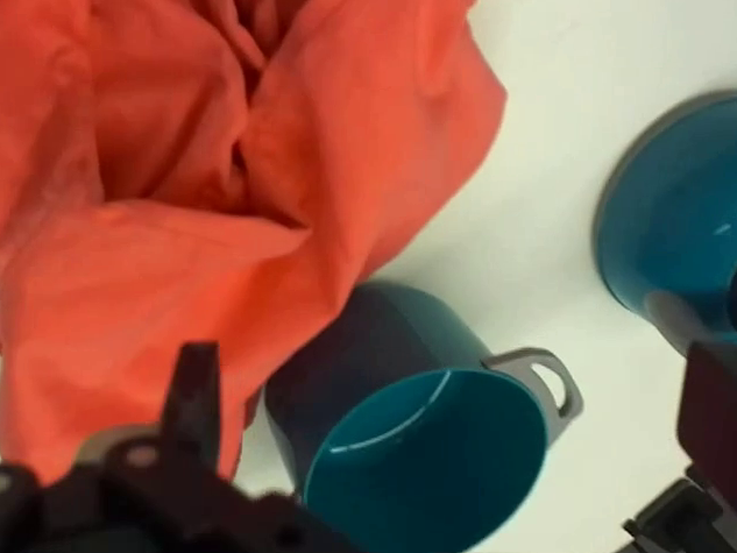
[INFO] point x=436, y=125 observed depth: 30.1 cm
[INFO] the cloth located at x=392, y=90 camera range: 27.9 cm
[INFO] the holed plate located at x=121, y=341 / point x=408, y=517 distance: not visible
